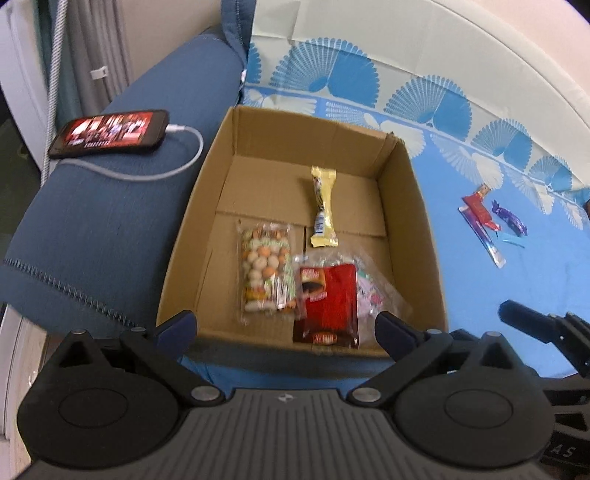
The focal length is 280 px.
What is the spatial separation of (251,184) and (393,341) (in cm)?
35.8

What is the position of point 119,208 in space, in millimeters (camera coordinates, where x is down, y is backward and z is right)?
(-38, -234, -168)

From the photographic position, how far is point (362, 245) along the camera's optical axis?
15.58 inches

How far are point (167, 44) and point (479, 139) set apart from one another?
3.349 ft

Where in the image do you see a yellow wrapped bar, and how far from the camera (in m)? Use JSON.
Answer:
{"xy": [323, 207], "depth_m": 0.380}

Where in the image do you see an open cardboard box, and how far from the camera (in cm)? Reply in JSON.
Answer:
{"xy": [413, 207], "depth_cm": 34.4}

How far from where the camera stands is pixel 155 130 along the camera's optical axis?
26.8cm

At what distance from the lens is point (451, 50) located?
453mm

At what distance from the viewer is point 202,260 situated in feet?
1.094

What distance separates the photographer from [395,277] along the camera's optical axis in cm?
36.7

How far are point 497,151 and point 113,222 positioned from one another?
0.951 m

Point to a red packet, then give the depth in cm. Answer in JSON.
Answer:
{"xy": [330, 307], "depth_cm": 31.0}

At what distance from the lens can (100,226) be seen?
21.8 centimetres

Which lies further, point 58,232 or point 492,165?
point 492,165

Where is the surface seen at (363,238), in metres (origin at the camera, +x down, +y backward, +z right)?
(-0.013, -0.402, 0.113)

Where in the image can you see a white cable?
(161,177)

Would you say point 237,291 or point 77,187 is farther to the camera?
point 237,291

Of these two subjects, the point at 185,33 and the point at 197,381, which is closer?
the point at 197,381

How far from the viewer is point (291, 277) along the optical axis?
326 millimetres

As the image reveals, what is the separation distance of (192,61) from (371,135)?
0.361 metres

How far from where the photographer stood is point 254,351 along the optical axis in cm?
23.2

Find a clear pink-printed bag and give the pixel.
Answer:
(372, 292)

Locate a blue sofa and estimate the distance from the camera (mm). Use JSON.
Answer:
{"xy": [111, 229], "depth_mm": 223}
